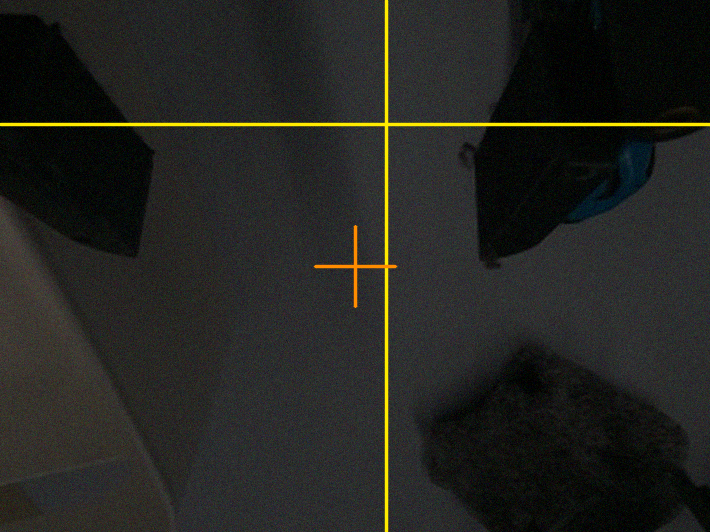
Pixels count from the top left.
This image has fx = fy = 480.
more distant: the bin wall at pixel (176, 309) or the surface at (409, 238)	the surface at (409, 238)
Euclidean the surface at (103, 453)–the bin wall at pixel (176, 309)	95 mm
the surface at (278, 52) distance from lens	238 mm
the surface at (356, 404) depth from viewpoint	328 mm
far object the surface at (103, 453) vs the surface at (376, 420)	the surface at (376, 420)
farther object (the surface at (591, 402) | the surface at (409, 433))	the surface at (409, 433)
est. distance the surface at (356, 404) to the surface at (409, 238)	125 mm
